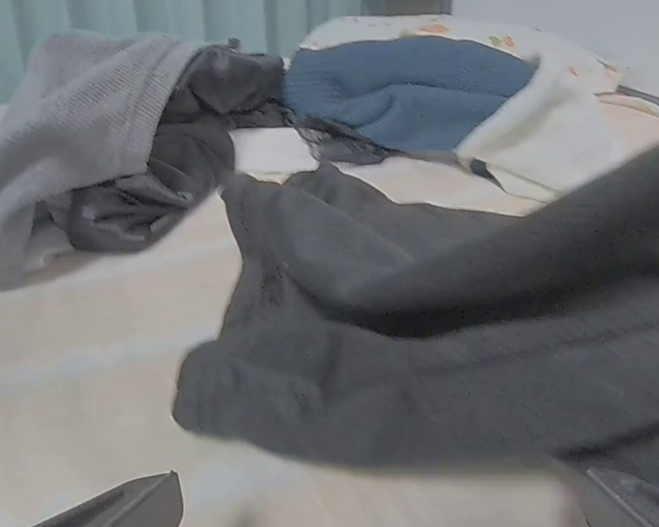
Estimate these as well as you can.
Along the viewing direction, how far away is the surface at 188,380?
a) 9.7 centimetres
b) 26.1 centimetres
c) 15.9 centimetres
c)
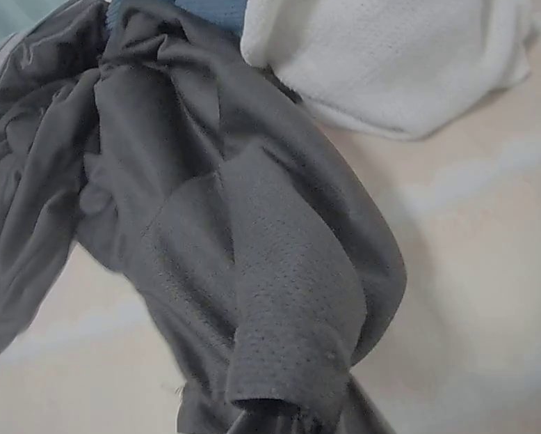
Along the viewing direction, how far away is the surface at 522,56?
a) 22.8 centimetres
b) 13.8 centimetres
b)
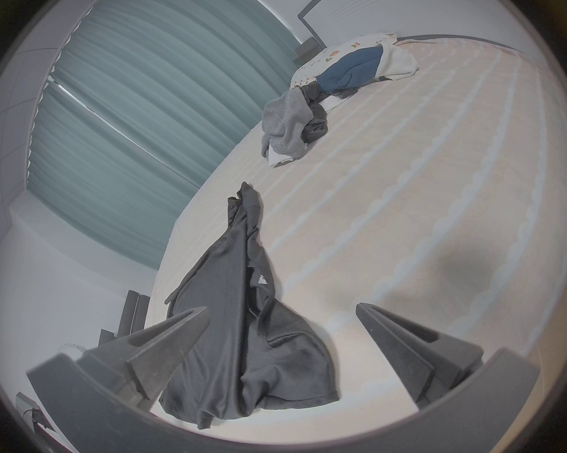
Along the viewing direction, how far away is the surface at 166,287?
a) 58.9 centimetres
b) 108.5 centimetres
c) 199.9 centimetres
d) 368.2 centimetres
a)
